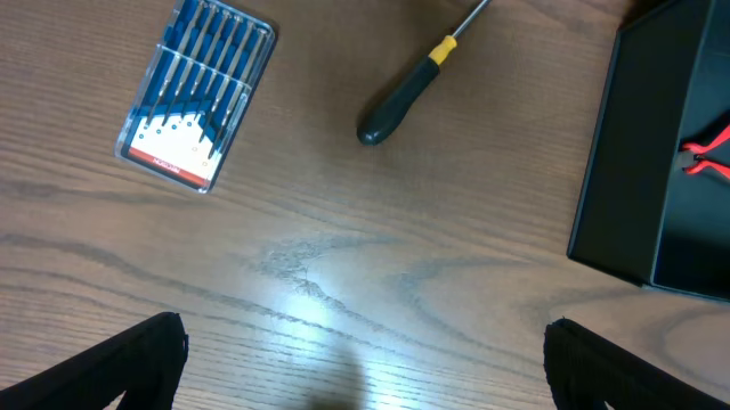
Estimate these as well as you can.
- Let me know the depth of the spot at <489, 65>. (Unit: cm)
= 28.0
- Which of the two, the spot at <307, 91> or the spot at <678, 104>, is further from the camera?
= spot at <307, 91>
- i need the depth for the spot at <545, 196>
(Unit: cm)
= 28.7
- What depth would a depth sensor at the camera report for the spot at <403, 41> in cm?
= 27.7
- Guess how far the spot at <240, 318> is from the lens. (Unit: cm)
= 28.6
